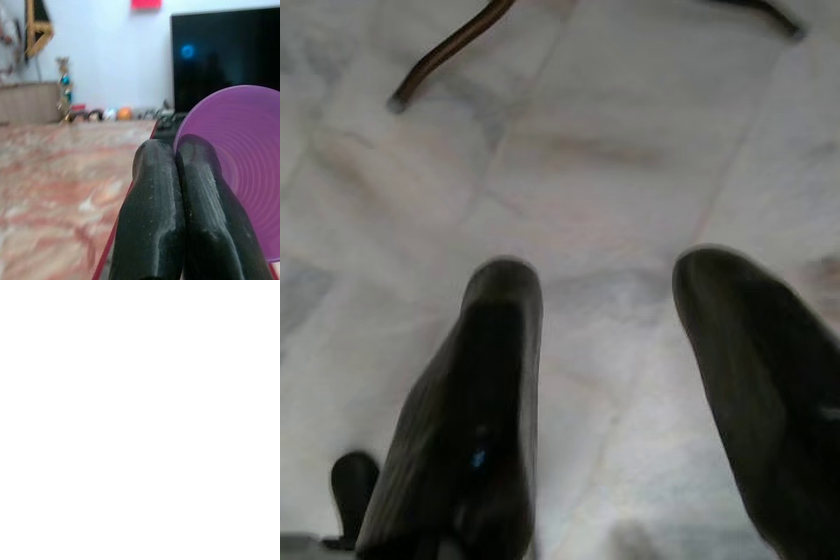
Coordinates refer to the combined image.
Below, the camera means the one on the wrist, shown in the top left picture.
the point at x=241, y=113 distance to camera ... 126 mm
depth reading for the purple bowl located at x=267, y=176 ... 132 mm
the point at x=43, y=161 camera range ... 671 mm
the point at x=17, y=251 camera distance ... 337 mm
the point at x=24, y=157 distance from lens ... 728 mm
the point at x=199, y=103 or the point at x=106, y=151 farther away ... The point at x=106, y=151
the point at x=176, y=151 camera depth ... 93 mm
